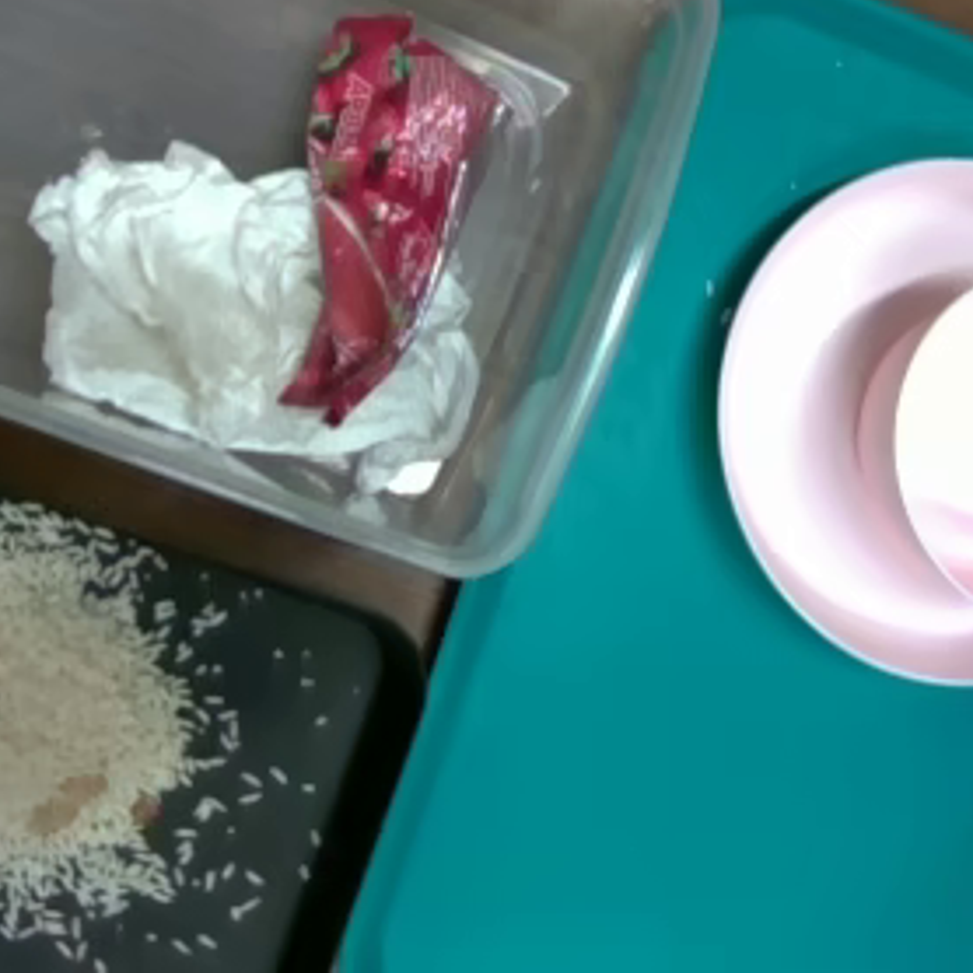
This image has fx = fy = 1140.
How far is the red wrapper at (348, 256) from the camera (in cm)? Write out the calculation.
Physical size ≈ 12.2 cm
Endpoints: (296, 405), (424, 42)
Size in pixels = √((424 - 296)² + (405 - 42)²) = 385 px
Distance = focal length · physical size / size in pixels = 1140 · 12.2 / 385 = 36.1 cm
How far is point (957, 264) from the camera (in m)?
0.419
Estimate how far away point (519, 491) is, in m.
0.352
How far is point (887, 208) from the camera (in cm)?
41.0
